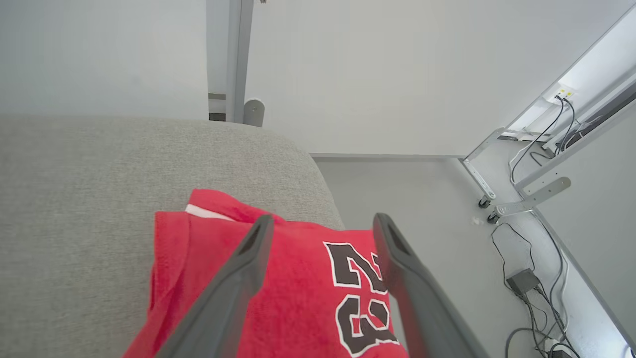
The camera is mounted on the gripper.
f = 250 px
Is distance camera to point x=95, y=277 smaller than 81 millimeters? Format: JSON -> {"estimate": false}
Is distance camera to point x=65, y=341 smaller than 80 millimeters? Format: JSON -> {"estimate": false}
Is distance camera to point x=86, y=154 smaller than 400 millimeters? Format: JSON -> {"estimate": true}
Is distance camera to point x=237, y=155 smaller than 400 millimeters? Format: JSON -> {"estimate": true}
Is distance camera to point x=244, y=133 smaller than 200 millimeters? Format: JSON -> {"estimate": false}
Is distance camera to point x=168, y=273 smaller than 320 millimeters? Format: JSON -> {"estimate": true}
